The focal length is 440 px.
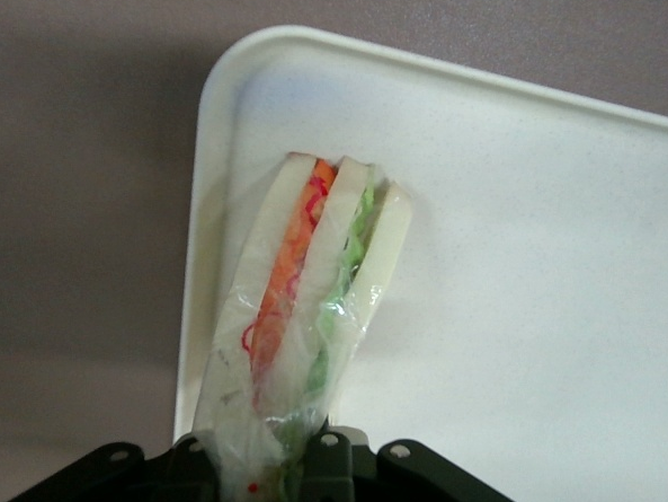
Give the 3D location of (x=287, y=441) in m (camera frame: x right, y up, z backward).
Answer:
(-0.012, -0.051, -0.115)

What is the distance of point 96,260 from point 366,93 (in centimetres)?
14.0

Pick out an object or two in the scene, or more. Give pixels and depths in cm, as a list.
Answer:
- cream tray [541,265]: 19.9 cm
- sandwich [314,270]: 14.1 cm

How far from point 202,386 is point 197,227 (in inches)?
3.33

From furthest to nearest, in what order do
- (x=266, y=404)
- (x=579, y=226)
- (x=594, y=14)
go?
1. (x=579, y=226)
2. (x=594, y=14)
3. (x=266, y=404)

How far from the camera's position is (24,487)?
24.9 centimetres

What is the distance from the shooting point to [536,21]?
0.17 metres

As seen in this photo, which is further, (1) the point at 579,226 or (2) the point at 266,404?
(1) the point at 579,226

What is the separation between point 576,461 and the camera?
0.795ft

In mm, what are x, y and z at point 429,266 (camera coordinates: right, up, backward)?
(44, -7, -199)

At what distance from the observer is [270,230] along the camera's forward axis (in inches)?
6.01

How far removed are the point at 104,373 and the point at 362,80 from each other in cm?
18.8

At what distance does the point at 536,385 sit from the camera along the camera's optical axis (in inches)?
8.76

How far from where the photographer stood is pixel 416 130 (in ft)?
0.58

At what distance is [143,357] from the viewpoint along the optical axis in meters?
0.22

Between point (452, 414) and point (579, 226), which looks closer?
point (579, 226)

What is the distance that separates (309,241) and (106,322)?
0.12 meters

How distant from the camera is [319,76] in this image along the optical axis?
0.559 feet
